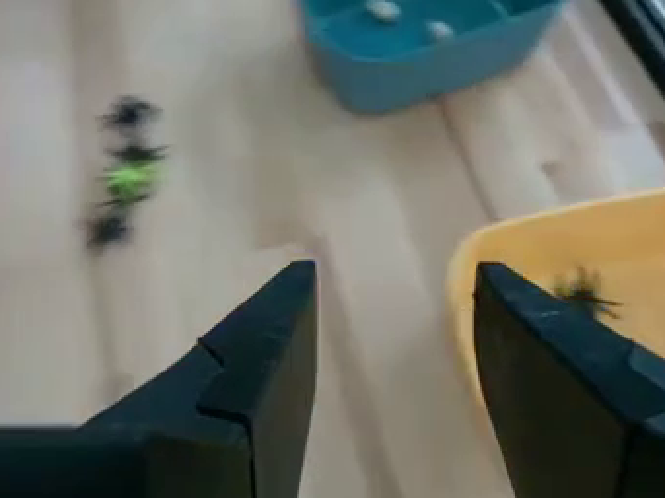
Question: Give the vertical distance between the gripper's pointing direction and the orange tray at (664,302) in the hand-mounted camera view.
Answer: 110 millimeters down.

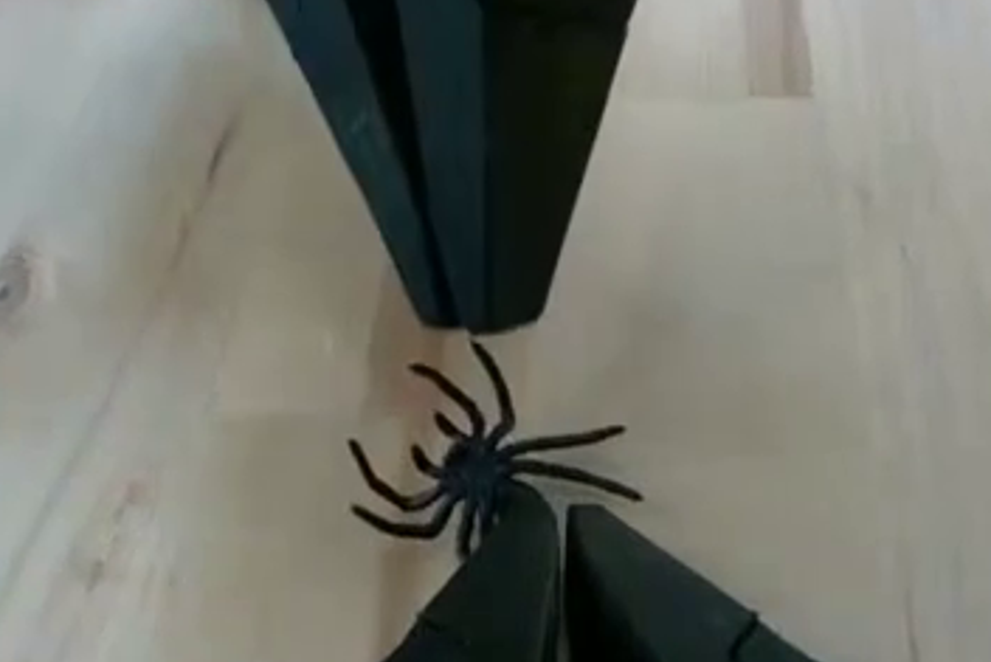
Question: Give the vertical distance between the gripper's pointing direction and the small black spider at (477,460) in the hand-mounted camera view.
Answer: 6 millimeters up.

